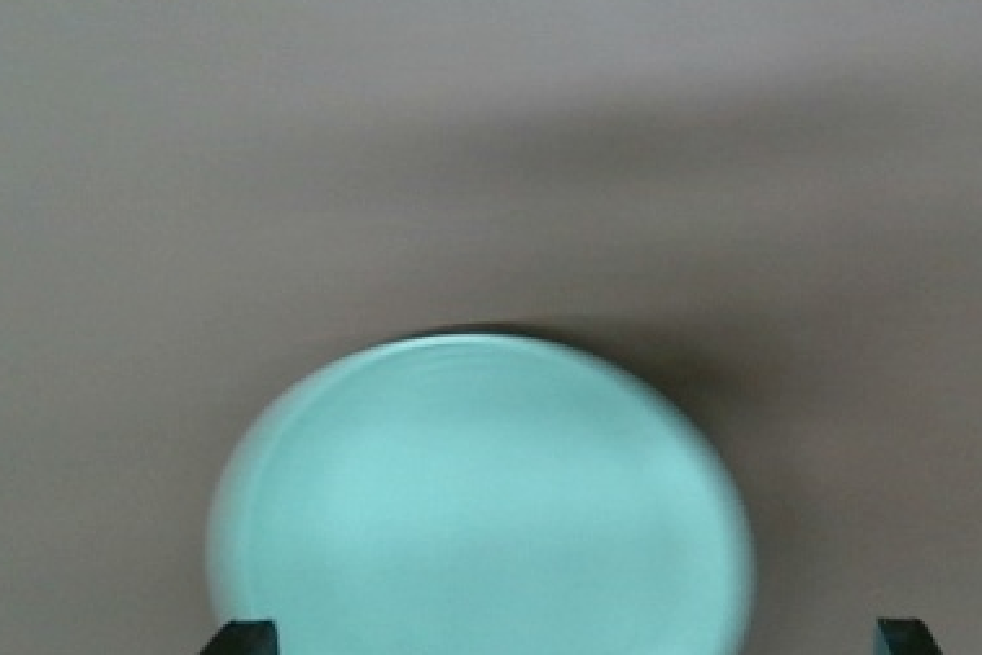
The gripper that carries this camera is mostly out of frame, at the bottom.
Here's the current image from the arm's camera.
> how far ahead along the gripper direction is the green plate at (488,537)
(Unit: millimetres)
232 mm.
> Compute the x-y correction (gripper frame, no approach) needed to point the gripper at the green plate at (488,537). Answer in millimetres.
52 mm left, 68 mm down.
